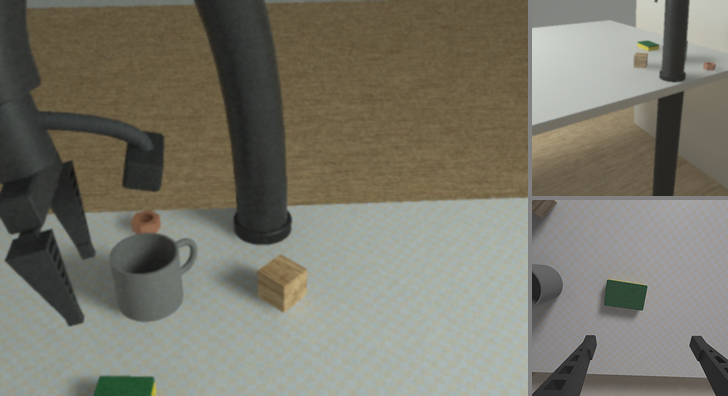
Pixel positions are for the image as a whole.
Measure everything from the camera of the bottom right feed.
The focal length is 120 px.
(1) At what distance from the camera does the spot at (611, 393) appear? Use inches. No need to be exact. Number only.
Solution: 22
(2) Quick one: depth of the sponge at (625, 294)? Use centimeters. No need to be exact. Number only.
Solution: 29
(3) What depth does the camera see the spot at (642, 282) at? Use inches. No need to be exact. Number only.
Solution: 12
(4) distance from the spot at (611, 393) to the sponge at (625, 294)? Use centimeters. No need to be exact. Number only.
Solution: 51
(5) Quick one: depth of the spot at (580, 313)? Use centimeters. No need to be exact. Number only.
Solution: 32
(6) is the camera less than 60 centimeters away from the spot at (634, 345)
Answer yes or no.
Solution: Yes
